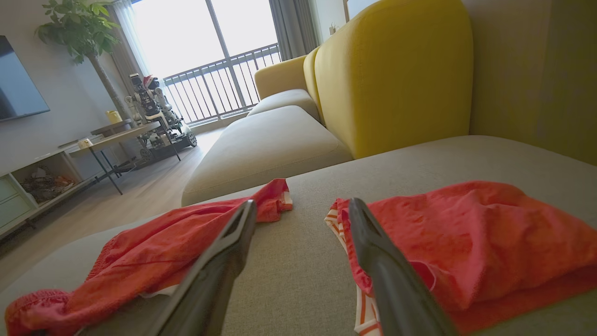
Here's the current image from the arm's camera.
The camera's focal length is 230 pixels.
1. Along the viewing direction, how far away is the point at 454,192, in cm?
25.8 cm
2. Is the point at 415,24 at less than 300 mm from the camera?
no
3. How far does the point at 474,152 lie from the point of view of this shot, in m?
0.408 m
